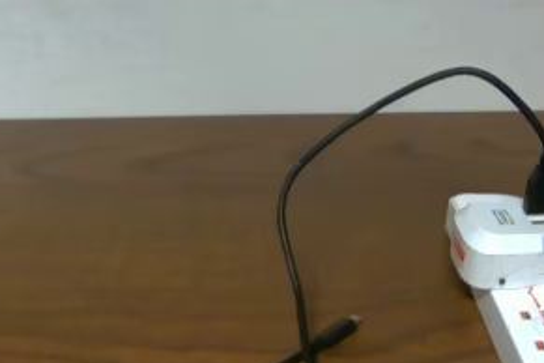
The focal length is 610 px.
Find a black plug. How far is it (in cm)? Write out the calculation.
Location: (543, 182)
Endpoints: (541, 158), (541, 214)
Apparent size = 214 - 158 = 56 px
Actual size ≈ 3.2 cm
Distance from the camera = focal length × actual size / apparent size = 610 × 3.2 / 56 = 34.9 cm
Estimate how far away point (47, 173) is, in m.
0.52
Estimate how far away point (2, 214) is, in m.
0.46
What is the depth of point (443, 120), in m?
0.59
